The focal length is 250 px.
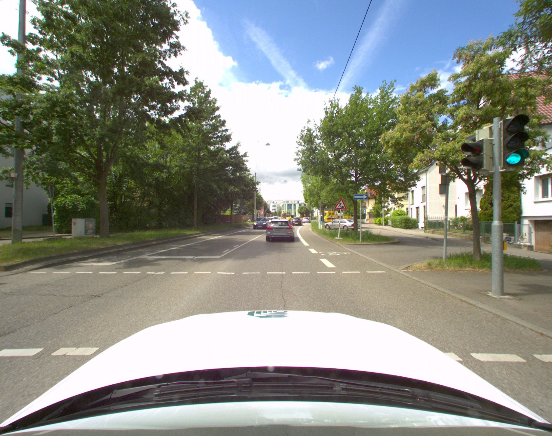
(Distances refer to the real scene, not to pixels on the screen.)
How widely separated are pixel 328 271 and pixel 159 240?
11.8 m

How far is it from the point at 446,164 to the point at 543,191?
14.8 m

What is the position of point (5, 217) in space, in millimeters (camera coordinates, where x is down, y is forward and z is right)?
(-49, 20360, -23734)

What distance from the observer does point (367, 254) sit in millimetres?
9964

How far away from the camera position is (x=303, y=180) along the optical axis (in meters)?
44.2

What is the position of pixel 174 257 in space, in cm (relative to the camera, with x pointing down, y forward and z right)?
(157, 956, -406)

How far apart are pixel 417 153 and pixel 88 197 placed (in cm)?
2134

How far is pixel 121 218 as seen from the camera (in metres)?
20.7

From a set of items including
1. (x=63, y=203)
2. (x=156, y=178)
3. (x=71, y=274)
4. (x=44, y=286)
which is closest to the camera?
(x=44, y=286)

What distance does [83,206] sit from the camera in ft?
57.2

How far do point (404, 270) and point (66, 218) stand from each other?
21691 millimetres

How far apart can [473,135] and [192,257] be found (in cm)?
917

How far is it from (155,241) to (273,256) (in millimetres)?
8599

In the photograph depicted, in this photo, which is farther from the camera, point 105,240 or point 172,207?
point 172,207

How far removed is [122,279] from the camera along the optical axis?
6.15 metres

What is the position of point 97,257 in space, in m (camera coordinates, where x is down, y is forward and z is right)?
(1.60, 9.60, -7.28)

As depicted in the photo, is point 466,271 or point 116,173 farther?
point 116,173

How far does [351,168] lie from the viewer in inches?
589

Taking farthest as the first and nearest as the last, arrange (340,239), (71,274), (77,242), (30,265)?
1. (340,239)
2. (77,242)
3. (30,265)
4. (71,274)

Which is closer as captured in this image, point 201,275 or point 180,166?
point 201,275

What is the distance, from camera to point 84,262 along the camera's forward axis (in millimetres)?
8543

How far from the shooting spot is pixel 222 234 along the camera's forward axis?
2295 cm

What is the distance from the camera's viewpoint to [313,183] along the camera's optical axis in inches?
1600
